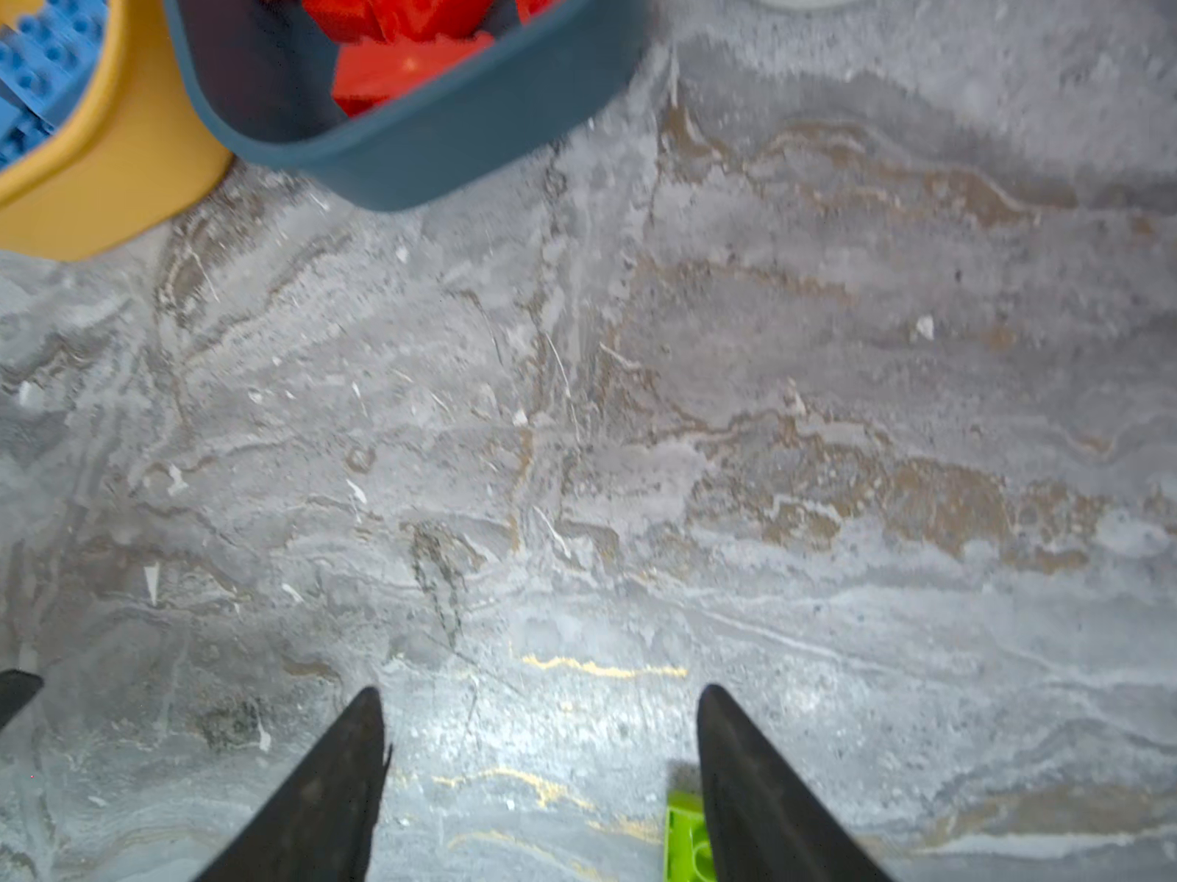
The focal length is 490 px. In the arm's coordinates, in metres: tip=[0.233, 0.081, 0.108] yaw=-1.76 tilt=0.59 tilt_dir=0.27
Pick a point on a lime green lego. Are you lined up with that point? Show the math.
Lime green lego: pixel (687, 837)
Going straight down, the gripper lands at: (606, 586)
Error right in the picture: about 0.028 m
Error up in the picture: about -0.077 m
Picture right, in the arm's axes = (cos(yaw), sin(yaw)) = (cos(-1.76), sin(-1.76)) = (-0.188, -0.982)
Picture up, in the arm's axes = (-sin(yaw), cos(yaw)) = (0.982, -0.188)
Move = error right * picture right + error up * picture up = 0.028 * (-0.188, -0.982) + (-0.077) * (0.982, -0.188) = (-0.081, -0.013) m
Target = tip + move = (0.233, 0.081) + (-0.081, -0.013) = (0.152, 0.068) m
Distance to move = sqrt((-0.081)^2 + (-0.013)^2) = 0.082 m
Lined up (within 0.02 m)? 0.082 >= 0.02, so no
